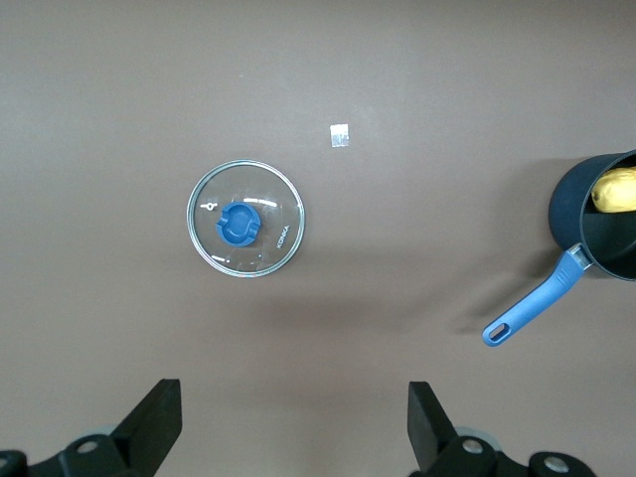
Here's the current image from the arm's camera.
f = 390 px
* **camera-nearest of the spot at (126,242) and the potato at (616,189):** the potato at (616,189)
* **camera-nearest of the spot at (120,322) and the spot at (553,23):** the spot at (553,23)
* **the spot at (204,44) range from camera:** 52.4 cm
* **the spot at (408,69) z-depth:** 52.7 cm
* **the spot at (70,96) camera distance:** 53.7 cm
* **the spot at (210,21) camera depth:** 51.9 cm
* **Euclidean the potato at (616,189)–the spot at (120,322):** 72.6 cm
* **est. distance the spot at (204,44) to the spot at (210,21):** 3.1 cm
